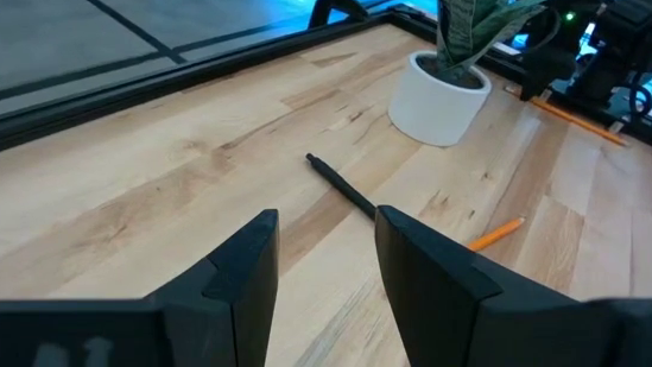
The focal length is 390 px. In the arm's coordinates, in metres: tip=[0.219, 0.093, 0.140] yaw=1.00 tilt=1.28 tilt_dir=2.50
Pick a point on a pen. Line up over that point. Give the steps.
Pen: pixel (340, 185)
Spot straight below the gripper: below the picture
Error right in the picture ≈ 0.070 m
Error up in the picture ≈ 0.189 m
Picture right, in the arm's axes = (cos(yaw), sin(yaw)) = (cos(1.00), sin(1.00)) = (0.540, 0.841)
Picture up, in the arm's axes = (-sin(yaw), cos(yaw)) = (-0.841, 0.540)
Move = error right × picture right + error up × picture up = 0.070 × (0.540, 0.841) + 0.189 × (-0.841, 0.540) = (-0.121, 0.161) m
New position = tip + move = (0.219, 0.093) + (-0.121, 0.161) = (0.098, 0.254) m
Distance to move = √((-0.121)² + 0.161²) = 0.201 m
Already lined up (within 0.02 m)? 0.201 ≥ 0.02, so no
